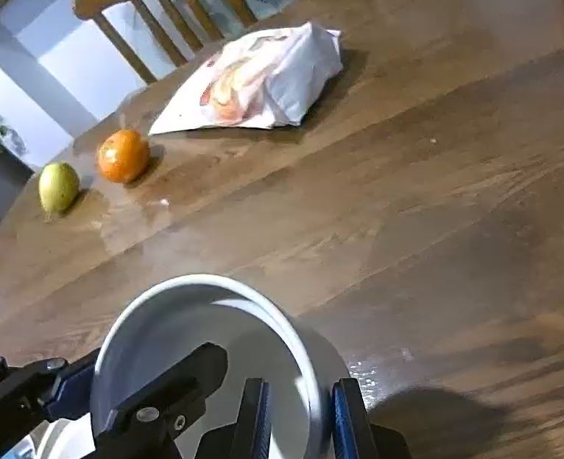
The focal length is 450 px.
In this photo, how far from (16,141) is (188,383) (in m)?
1.533

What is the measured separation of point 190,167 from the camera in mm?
438

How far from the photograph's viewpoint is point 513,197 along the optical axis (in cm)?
24.8

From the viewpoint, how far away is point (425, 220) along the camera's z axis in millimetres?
271

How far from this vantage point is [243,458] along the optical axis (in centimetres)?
8.2

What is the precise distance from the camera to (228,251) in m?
0.342

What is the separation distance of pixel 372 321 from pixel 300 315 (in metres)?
0.048

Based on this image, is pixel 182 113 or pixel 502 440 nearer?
pixel 502 440

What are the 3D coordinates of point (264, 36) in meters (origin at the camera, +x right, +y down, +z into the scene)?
(-0.019, -0.204, 0.449)

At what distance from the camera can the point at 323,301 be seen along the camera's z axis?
10.78 inches

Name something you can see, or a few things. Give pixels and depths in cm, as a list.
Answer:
- bench (485,250): 23.9 cm

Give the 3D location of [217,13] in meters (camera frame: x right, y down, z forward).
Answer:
(-0.199, -0.666, 1.279)

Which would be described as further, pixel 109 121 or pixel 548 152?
pixel 109 121

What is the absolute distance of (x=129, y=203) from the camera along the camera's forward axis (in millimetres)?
463

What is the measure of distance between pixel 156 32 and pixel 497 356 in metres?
1.182

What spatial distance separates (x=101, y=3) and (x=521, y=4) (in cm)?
105.8

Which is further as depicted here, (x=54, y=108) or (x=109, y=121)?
(x=54, y=108)

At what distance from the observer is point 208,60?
1.749 feet
